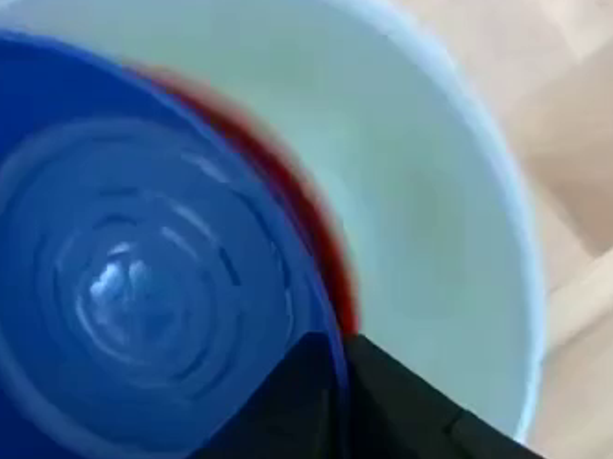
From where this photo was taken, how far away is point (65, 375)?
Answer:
Roughly 5.1 in.
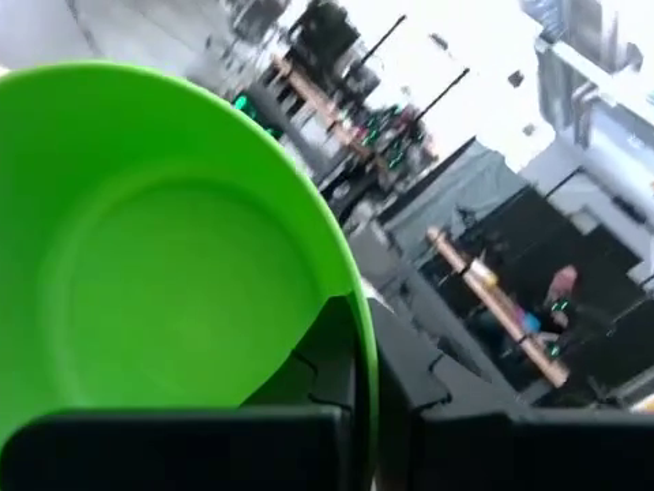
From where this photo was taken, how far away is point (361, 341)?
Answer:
Roughly 3.3 in.
